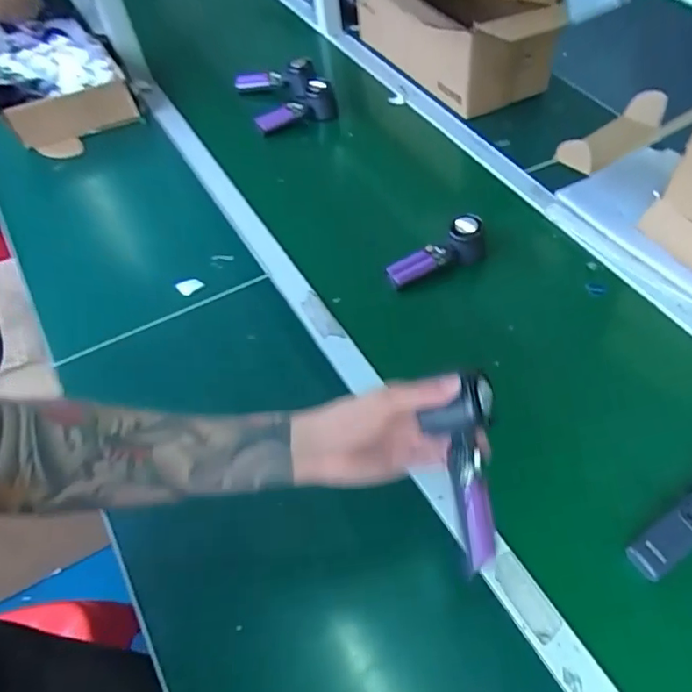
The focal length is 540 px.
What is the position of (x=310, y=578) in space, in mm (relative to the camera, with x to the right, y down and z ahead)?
(-54, 395, 911)

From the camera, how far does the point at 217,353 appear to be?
785mm

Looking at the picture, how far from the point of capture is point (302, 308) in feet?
2.57

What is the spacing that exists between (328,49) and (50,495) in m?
1.24

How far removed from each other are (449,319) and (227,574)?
0.56m

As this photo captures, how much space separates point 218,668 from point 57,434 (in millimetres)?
633

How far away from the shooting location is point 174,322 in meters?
0.80

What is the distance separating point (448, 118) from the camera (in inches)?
40.80

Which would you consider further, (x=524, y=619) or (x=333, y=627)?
(x=333, y=627)

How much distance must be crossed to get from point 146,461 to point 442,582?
2.035 ft

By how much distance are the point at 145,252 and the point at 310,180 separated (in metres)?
0.41

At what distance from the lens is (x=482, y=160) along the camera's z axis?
982 mm

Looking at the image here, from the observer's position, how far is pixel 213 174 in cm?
105.5

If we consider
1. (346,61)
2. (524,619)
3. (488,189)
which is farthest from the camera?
(346,61)

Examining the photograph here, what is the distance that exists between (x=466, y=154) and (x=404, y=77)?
0.26 metres

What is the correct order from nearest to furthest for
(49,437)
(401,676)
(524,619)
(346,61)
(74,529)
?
(49,437) → (524,619) → (401,676) → (74,529) → (346,61)

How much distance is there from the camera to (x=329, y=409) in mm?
436

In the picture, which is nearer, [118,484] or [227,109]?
[118,484]

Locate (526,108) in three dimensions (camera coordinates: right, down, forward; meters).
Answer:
(0.373, -0.481, 1.064)

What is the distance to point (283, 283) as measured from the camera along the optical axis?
0.82m

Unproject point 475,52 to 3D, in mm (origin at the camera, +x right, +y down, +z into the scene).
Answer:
(242, -531, 971)

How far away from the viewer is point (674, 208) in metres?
0.71
